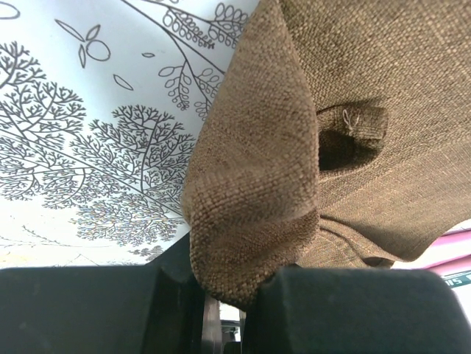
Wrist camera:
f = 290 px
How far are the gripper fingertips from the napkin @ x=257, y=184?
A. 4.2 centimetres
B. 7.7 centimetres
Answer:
B. 7.7 centimetres
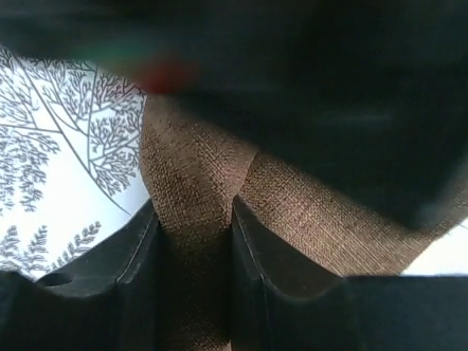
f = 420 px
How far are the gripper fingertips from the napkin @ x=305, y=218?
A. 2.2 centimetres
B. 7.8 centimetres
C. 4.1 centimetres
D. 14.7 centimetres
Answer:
C. 4.1 centimetres
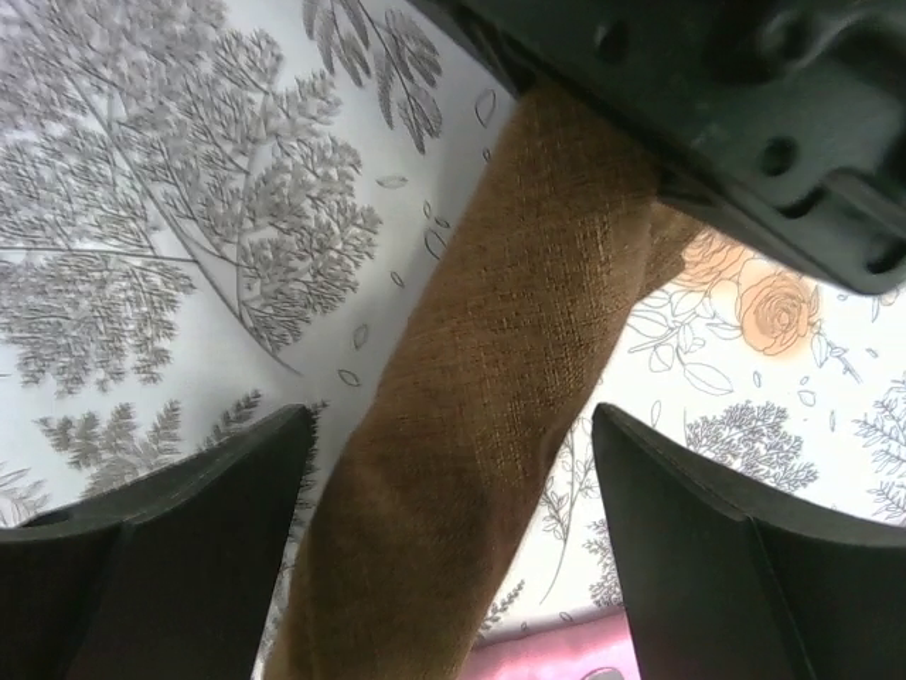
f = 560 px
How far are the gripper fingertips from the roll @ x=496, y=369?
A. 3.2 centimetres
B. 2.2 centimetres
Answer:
A. 3.2 centimetres
